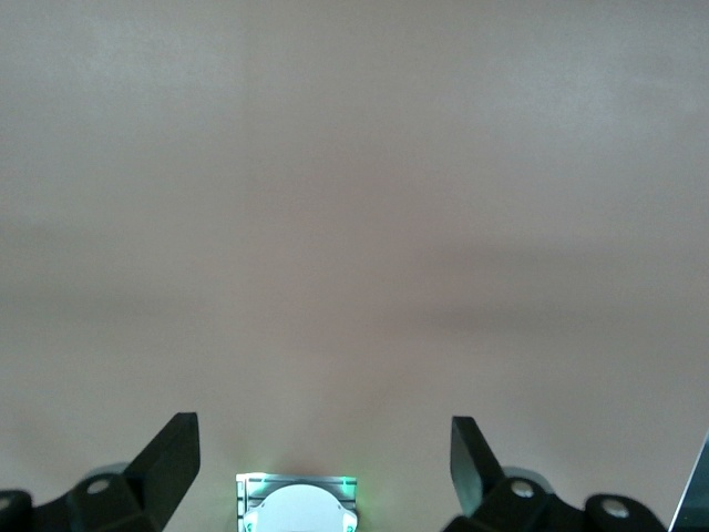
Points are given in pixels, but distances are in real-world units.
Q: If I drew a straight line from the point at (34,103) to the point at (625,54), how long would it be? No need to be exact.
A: They're about 72 centimetres apart.
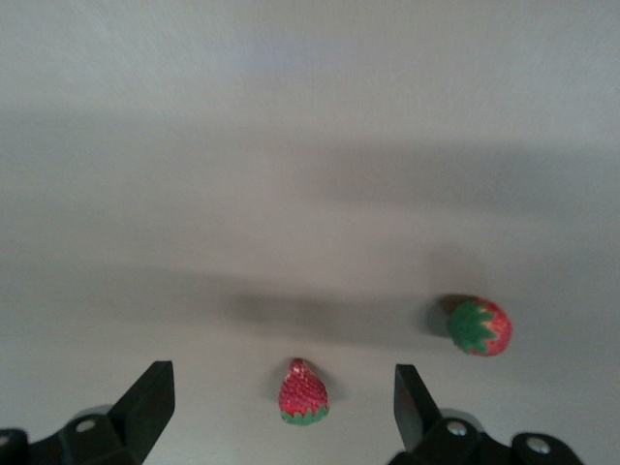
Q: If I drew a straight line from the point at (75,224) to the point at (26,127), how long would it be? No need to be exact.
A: They're about 5 centimetres apart.
